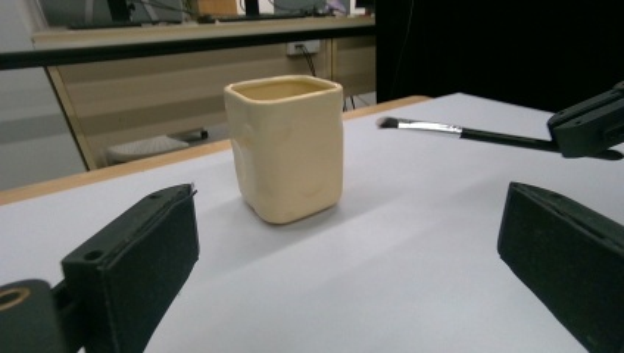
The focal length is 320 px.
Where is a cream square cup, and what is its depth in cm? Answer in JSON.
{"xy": [283, 108], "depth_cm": 22.4}
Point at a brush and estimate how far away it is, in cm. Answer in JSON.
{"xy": [386, 122], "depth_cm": 22.4}
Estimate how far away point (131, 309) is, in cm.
6.2
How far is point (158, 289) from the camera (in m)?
0.071
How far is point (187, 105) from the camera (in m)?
1.390
